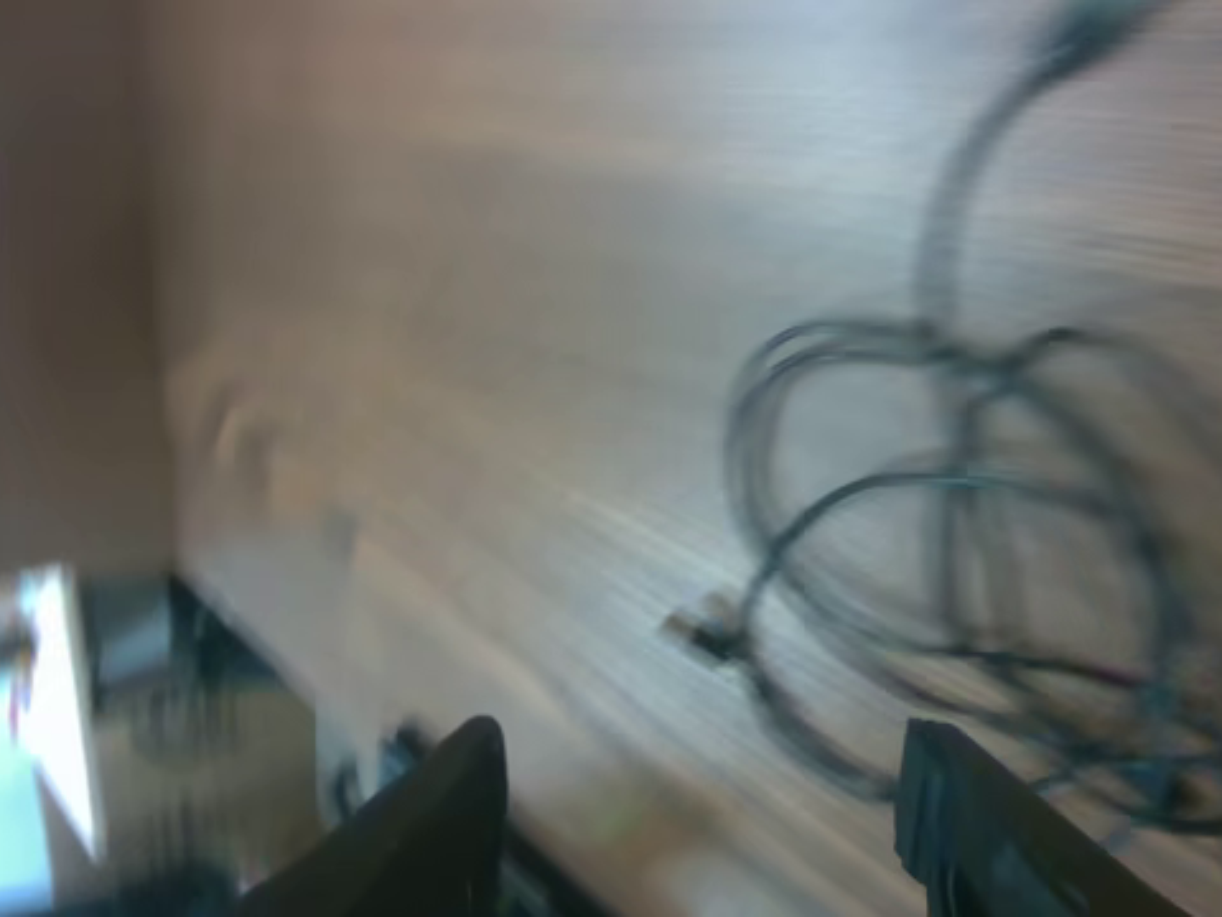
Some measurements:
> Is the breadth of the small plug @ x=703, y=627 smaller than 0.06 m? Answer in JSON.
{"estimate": true}
